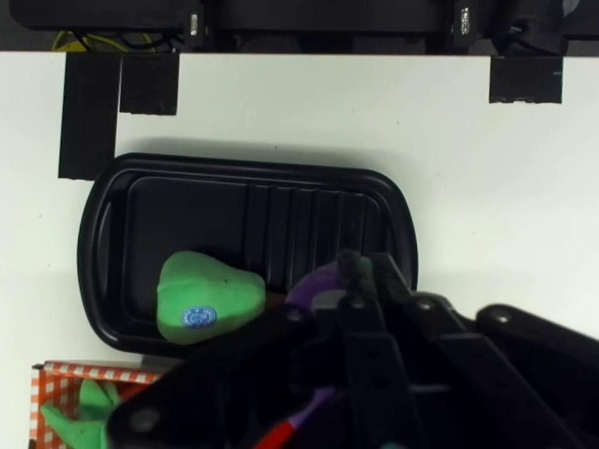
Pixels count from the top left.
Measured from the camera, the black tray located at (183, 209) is 37.1 centimeters away.
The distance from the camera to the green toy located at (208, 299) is 30.8 centimeters.
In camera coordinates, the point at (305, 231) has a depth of 36.1 centimeters.
